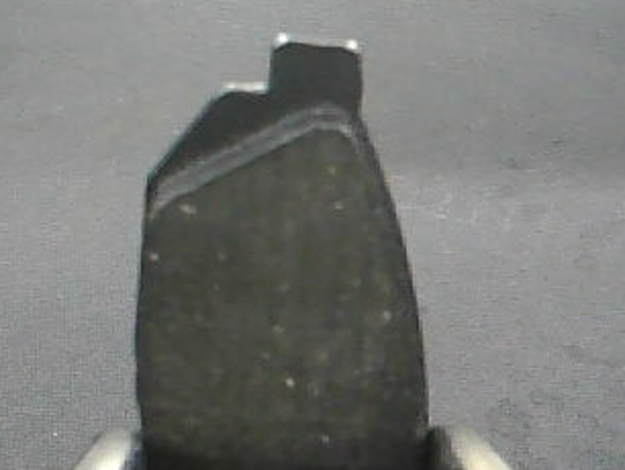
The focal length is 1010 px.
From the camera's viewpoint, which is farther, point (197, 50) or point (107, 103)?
point (197, 50)

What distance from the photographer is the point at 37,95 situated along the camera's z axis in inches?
27.82

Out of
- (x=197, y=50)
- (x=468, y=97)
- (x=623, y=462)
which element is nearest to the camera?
(x=623, y=462)

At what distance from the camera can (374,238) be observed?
0.133 metres

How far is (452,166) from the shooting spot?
0.627m

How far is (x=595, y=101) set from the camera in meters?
0.687

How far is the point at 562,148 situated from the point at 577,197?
5.4 cm

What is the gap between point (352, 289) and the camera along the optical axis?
0.135 meters

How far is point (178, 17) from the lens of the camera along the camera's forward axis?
2.642 feet

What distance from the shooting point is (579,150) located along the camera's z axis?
639 millimetres

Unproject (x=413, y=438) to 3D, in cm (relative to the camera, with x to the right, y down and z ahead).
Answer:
(1.4, 2.8, 14.0)

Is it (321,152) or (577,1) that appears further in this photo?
(577,1)

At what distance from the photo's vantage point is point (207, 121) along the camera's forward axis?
129 millimetres

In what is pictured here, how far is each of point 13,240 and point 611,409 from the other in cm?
33.3

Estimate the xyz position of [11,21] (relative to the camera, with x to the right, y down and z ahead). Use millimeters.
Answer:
(-239, -169, 804)

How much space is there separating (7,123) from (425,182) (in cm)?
28.3

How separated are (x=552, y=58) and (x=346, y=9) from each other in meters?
0.171

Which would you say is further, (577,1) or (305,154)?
(577,1)

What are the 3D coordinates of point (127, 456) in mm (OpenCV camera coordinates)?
(-20, 24, 107)

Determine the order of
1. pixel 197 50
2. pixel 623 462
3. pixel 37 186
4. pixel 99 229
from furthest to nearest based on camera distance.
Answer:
pixel 197 50, pixel 37 186, pixel 99 229, pixel 623 462

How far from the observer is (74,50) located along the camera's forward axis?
0.763 metres

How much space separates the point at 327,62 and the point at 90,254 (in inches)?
17.69

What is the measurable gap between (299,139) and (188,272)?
0.076 ft
